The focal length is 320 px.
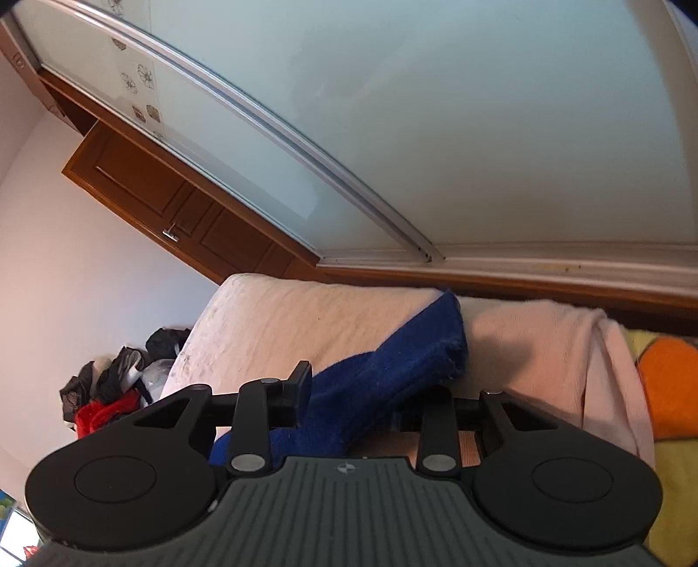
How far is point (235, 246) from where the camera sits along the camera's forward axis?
7.900 feet

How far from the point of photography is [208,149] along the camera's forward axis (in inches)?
38.90

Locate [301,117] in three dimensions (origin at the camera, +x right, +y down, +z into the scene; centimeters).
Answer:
(-9.2, -36.5, 59.5)

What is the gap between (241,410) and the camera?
7.7 centimetres

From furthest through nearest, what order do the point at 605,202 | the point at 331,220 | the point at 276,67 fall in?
the point at 331,220 > the point at 276,67 > the point at 605,202

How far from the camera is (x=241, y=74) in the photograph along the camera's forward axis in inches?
21.11

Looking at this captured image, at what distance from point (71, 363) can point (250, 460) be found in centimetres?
286.3

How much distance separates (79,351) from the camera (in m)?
1.896

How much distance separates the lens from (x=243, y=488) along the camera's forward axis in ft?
0.158

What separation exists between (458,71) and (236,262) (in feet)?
7.567

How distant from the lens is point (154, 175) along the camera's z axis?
209.6 centimetres

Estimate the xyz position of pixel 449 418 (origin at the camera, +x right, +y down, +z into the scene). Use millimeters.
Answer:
(26, 31, 75)

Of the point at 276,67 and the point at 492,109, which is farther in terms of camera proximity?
the point at 276,67

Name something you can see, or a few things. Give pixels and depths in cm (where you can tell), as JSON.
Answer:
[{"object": "sliding wardrobe door", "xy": [436, 109], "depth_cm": 41.6}, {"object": "blue sleeve", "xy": [393, 370]}]

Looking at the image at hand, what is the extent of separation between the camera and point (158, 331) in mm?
2158

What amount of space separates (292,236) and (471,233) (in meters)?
0.953

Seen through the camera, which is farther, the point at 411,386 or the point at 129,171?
the point at 129,171

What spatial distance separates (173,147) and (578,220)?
1.414 metres
